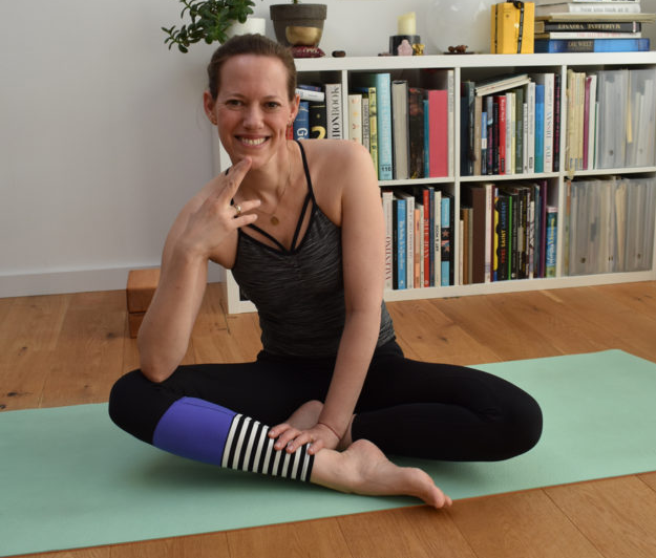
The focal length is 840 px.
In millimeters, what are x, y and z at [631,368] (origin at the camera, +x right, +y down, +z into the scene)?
(770, 228, 2125)

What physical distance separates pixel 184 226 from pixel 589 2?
2005 mm

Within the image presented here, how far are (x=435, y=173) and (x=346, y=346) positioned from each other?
4.90ft

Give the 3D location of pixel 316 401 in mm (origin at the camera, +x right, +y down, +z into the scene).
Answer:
(-23, 241, 1647)

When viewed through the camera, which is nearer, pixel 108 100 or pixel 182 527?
pixel 182 527

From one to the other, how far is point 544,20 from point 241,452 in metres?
2.09

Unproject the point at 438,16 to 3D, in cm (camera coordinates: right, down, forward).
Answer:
(40, -94, 300)

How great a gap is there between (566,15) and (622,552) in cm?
208

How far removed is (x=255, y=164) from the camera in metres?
1.49

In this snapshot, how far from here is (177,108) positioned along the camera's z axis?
3082 mm

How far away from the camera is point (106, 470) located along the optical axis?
5.34ft

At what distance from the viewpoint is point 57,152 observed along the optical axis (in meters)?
3.04

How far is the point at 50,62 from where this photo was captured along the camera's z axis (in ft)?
9.72

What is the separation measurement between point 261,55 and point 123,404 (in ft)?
2.21

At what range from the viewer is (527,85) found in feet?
9.47

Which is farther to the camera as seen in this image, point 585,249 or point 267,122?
point 585,249

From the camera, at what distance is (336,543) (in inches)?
53.3

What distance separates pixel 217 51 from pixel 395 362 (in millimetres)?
684

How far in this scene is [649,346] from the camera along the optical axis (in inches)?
91.8

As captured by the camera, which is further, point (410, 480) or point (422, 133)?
point (422, 133)

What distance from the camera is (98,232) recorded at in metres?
3.14
